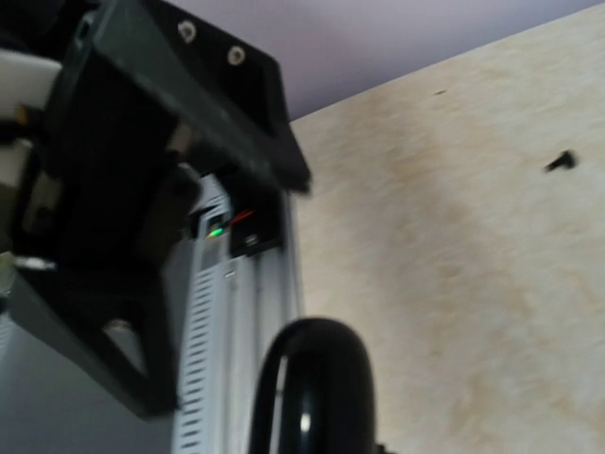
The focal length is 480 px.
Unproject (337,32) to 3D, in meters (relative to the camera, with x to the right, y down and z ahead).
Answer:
(0.059, -0.293, 0.696)

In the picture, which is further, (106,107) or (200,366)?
(200,366)

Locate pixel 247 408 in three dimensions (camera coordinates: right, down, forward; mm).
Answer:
(-43, 153, 394)

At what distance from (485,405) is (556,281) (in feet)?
0.388

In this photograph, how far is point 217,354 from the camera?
1.483ft

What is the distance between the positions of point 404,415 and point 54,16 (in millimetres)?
331

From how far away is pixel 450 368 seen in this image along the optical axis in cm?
34.5

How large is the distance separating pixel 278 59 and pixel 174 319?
426 millimetres

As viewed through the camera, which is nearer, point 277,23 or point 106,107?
point 106,107

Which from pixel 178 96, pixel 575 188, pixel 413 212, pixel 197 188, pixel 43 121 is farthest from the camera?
pixel 413 212

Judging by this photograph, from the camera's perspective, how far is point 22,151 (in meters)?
0.170

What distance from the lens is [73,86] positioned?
0.145 meters

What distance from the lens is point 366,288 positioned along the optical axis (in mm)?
437

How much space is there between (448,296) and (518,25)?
1.756ft

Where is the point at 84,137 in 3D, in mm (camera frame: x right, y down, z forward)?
(-73, -31, 155)

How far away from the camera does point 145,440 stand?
0.411 meters

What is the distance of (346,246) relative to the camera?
1.597ft

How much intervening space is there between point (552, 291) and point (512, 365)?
7.1 centimetres

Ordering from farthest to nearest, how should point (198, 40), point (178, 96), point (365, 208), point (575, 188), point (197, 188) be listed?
point (365, 208) → point (575, 188) → point (197, 188) → point (198, 40) → point (178, 96)

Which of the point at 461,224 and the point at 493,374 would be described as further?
the point at 461,224

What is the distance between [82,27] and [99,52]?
0.020m

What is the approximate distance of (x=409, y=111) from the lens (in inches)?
24.26

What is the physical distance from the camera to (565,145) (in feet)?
1.488
